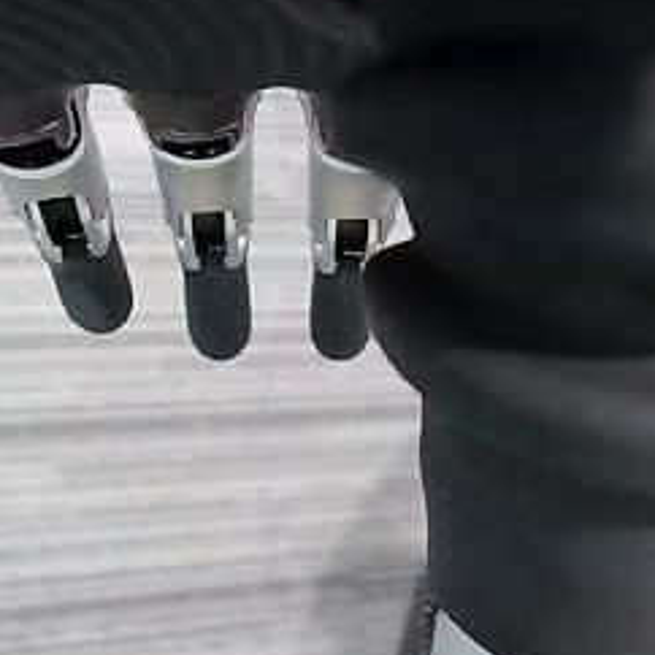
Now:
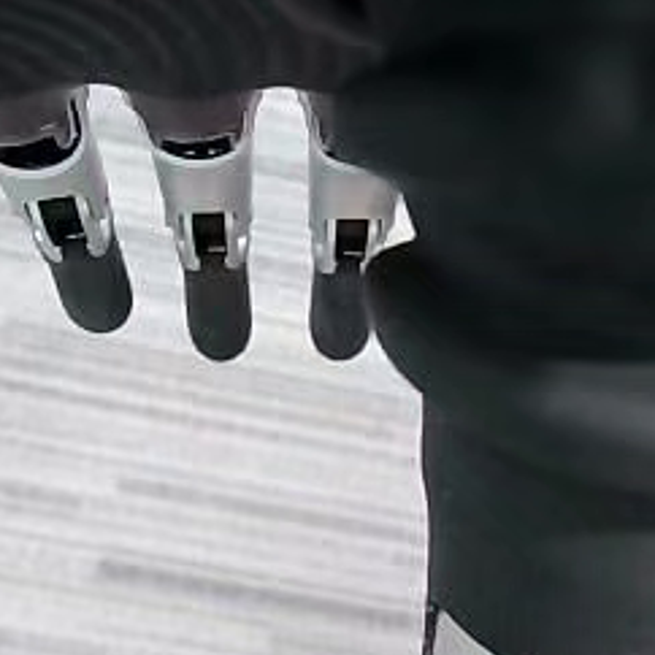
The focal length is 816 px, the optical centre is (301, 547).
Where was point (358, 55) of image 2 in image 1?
on the gripper
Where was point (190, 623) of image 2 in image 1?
out of view
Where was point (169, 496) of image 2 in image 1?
out of view
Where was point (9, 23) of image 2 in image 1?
on the gripper
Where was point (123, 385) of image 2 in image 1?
out of view
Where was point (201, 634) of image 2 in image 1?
out of view
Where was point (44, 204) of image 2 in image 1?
on the gripper
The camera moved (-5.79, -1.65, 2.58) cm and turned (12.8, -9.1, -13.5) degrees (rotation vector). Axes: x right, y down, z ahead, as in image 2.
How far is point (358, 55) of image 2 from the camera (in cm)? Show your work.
In image 1: it moves with the camera, so can't triangulate
Depth ≈ 6.8 cm
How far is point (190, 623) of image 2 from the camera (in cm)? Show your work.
In image 1: out of view, so can't triangulate
Depth ≈ 59.0 cm
